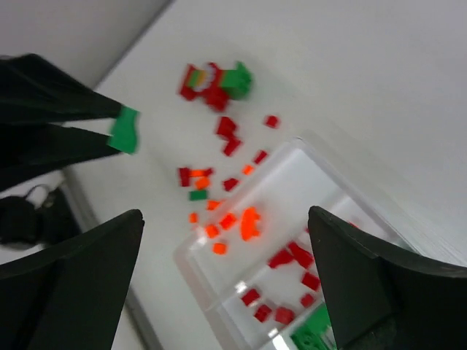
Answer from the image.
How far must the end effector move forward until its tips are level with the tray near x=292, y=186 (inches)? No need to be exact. Approx. 7 in.
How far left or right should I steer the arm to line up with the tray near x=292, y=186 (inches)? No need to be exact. Just about 4 in to the right.
